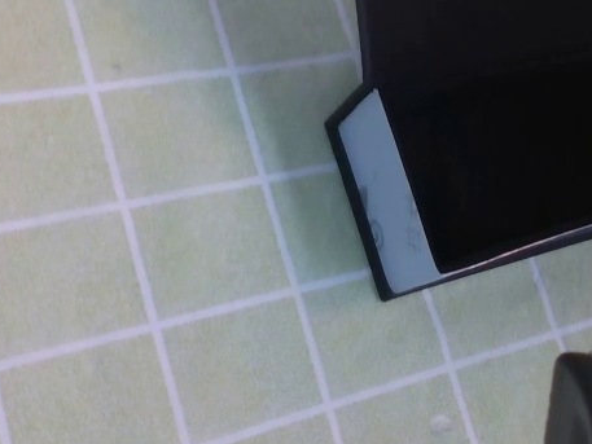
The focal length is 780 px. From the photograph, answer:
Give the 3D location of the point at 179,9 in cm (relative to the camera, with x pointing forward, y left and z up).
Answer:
(27.5, 4.0, 7.3)

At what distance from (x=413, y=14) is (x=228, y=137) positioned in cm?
7.4

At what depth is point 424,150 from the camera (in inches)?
9.52

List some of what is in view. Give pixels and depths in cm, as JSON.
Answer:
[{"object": "case", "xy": [530, 83], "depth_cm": 25.9}]

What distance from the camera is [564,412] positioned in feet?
0.349

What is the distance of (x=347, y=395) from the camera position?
0.255 m

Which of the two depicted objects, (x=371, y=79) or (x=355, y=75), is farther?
(x=355, y=75)

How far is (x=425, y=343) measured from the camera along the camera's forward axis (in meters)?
0.268

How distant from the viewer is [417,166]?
240 mm

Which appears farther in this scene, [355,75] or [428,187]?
[355,75]

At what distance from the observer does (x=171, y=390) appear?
0.782ft

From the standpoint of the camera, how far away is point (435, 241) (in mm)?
235

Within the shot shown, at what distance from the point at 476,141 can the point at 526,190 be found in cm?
2.3

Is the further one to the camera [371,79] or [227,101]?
[227,101]

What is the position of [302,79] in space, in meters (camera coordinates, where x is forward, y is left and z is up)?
(0.282, -0.002, 0.051)

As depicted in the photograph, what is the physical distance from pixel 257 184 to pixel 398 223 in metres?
0.051

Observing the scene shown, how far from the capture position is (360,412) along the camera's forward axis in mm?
254
